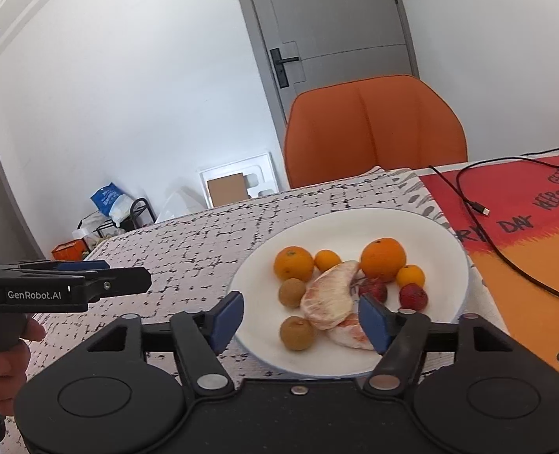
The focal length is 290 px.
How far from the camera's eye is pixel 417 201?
13.85 inches

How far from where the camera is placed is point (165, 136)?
5.662ft

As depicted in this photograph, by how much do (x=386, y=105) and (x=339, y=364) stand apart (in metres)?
0.707

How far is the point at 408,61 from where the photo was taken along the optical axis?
136.0 cm

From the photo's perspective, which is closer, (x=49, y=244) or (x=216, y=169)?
(x=216, y=169)

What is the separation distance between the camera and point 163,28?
1.377 metres

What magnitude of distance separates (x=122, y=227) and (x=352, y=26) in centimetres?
197.1

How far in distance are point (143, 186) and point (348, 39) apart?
162.3cm

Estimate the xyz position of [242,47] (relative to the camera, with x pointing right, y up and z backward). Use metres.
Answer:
(-0.224, 1.012, -1.428)

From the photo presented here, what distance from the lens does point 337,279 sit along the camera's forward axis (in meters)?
0.246

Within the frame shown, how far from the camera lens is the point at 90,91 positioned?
5.176ft

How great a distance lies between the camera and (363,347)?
192 mm

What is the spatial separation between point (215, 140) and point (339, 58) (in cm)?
88.2

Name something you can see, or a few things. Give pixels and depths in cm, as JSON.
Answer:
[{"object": "white plate", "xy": [440, 243], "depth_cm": 23.1}, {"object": "orange chair", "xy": [374, 129], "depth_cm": 72.4}, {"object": "red-orange mat", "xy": [534, 243], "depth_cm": 22.9}]

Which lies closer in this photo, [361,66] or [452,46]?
[452,46]

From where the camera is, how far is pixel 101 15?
4.263 feet

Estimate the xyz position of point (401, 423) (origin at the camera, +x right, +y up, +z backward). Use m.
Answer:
(0.022, -0.036, -0.041)

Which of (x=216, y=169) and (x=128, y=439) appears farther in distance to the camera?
(x=216, y=169)
